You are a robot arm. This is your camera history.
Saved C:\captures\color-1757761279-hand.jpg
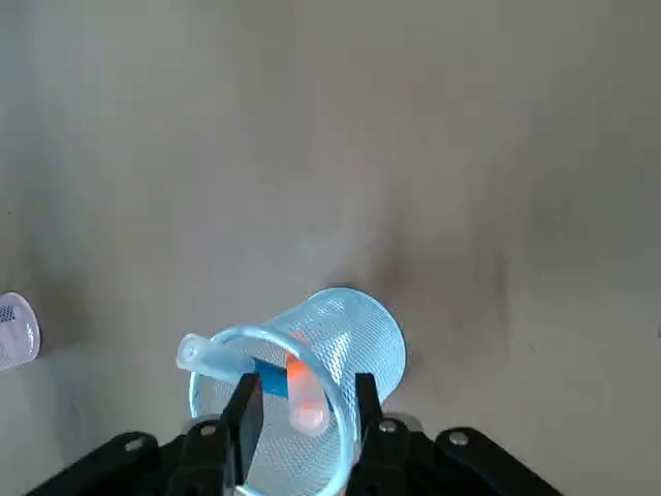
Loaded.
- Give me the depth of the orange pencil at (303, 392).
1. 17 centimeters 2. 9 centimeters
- 1
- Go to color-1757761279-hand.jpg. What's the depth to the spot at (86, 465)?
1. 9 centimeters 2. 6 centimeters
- 1
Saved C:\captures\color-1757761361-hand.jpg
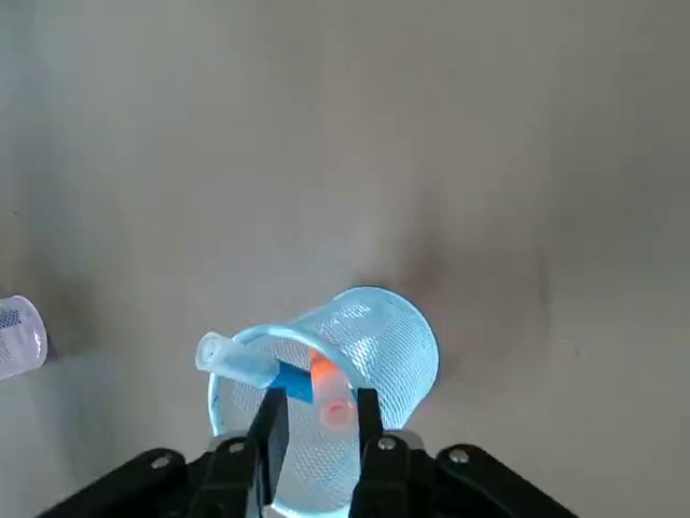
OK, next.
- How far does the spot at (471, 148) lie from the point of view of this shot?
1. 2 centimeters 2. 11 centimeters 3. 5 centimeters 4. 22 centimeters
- 4
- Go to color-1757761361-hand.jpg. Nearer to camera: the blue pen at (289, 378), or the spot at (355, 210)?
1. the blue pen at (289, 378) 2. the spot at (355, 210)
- 1
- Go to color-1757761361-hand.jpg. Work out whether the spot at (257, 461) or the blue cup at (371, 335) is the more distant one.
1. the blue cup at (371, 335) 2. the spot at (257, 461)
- 1
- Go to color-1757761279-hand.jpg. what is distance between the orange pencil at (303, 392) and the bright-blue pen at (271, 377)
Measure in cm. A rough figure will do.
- 3 centimeters
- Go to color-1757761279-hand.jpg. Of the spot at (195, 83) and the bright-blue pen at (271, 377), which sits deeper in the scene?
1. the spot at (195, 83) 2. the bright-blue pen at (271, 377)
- 1
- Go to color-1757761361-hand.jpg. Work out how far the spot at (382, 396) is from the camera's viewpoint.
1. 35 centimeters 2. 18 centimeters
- 2
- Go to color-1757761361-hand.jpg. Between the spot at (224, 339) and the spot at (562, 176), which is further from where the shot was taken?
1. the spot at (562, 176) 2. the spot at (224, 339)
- 1
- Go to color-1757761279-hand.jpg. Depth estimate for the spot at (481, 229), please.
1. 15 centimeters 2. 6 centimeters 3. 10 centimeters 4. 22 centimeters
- 4
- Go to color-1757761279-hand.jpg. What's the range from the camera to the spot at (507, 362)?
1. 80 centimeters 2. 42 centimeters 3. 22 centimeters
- 3
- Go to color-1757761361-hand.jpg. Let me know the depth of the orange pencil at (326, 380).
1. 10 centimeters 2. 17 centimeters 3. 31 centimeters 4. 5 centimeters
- 2
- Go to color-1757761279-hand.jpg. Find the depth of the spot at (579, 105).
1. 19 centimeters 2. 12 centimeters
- 1
